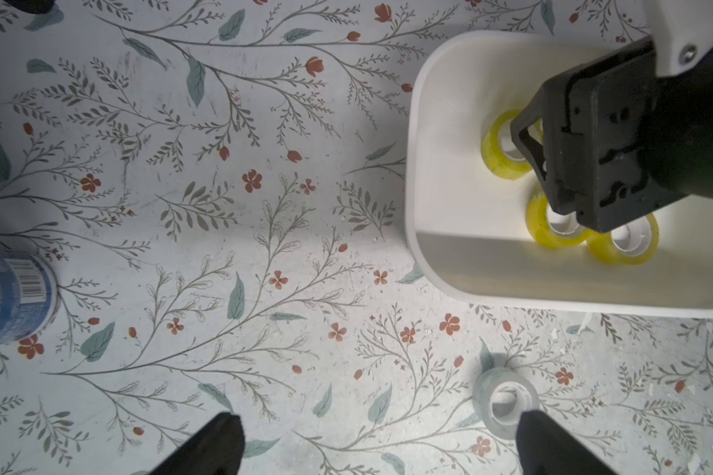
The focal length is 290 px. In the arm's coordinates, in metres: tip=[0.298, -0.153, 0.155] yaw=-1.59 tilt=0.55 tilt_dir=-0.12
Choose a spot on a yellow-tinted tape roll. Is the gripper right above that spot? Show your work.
Yellow-tinted tape roll: pixel (604, 249)
Spot straight below the gripper: (365, 340)
Offset right in the picture: about 0.194 m
Offset up in the picture: about 0.069 m
Picture right, in the arm's axes = (cos(yaw), sin(yaw)) = (cos(-1.59), sin(-1.59)) = (-0.019, -1.000)
Picture up, in the arm's axes = (-sin(yaw), cos(yaw)) = (1.000, -0.019)
Move = offset right * picture right + offset up * picture up = 0.194 * (-0.019, -1.000) + 0.069 * (1.000, -0.019) = (0.065, -0.195) m
New position = tip + move = (0.298, -0.153) + (0.065, -0.195) = (0.363, -0.348) m
Length of the move = sqrt(0.065^2 + (-0.195)^2) = 0.206 m
Lined up (within 0.02 m)? 0.206 >= 0.02, so no
